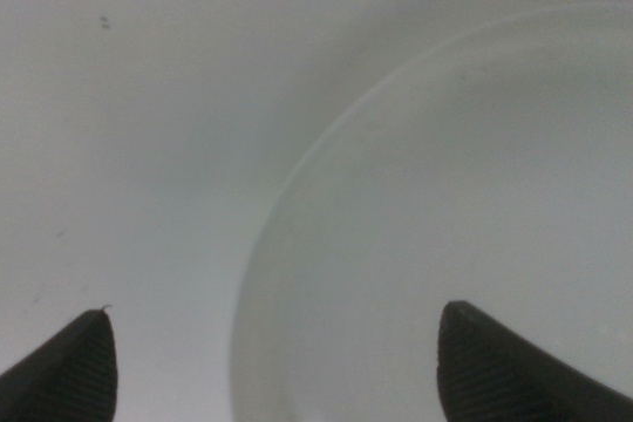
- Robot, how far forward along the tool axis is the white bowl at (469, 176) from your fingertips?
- It's 4.6 cm.
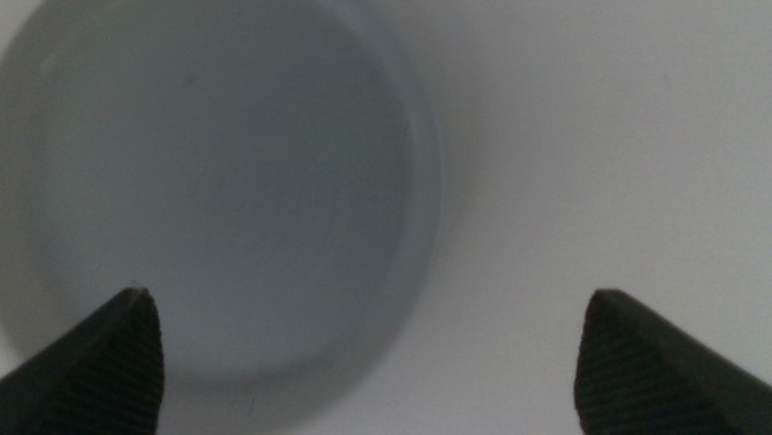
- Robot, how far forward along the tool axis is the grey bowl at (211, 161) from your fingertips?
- It's 15.5 cm.
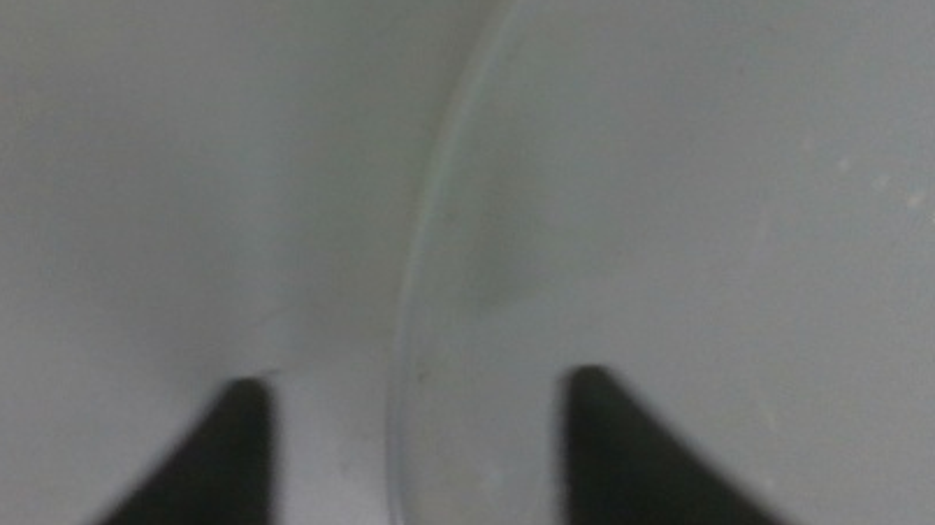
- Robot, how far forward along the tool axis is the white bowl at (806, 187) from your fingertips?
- It's 2.9 cm.
